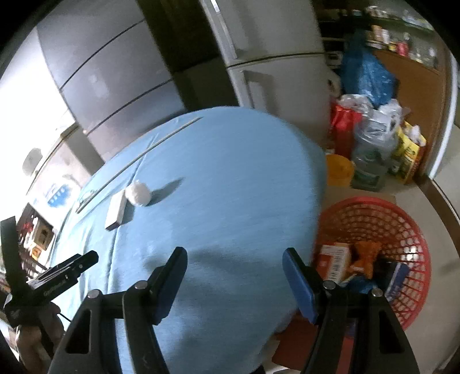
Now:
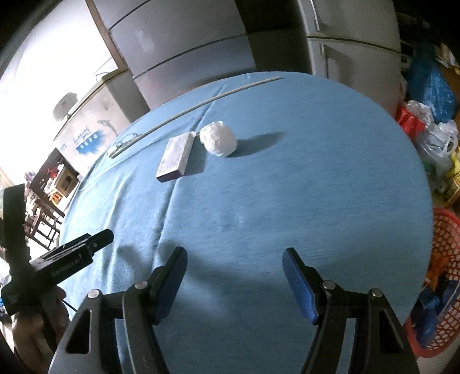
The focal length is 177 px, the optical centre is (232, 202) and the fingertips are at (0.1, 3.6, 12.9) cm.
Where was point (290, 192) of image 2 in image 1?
[180, 225]
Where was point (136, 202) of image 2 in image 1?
[96, 248]
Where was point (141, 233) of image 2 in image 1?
[100, 269]
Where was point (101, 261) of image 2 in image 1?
[79, 290]
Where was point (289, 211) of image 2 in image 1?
[177, 239]
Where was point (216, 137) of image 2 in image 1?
[135, 193]
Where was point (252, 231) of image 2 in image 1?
[157, 256]
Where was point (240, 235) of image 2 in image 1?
[150, 260]
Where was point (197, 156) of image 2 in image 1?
[130, 208]
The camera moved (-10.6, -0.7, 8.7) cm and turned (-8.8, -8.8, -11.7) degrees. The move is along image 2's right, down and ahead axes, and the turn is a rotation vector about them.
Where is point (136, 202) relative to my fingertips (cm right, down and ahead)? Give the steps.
Match in image 1: (96, 248)
Lens distortion: too large to triangulate
Depth ≈ 26.2 cm
Right of the camera ≈ -15.9 cm
Down from the camera ≈ 0.1 cm
Offset = (right, down, depth) − fingertips = (-15.9, 0.1, 26.2) − (0.1, 3.6, 12.9) = (-16.0, -3.5, 13.3) cm
Between the fingers? no
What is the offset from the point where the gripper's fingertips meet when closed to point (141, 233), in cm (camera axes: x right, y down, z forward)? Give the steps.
Match in image 1: (100, 269)
Lens distortion: too large to triangulate
Depth ≈ 21.9 cm
Right of the camera ≈ -12.6 cm
Down from the camera ≈ 4.3 cm
Offset = (right, down, depth) − fingertips = (-12.6, 4.3, 21.9) − (0.1, 3.6, 12.9) = (-12.7, 0.7, 9.0) cm
Between the fingers? no
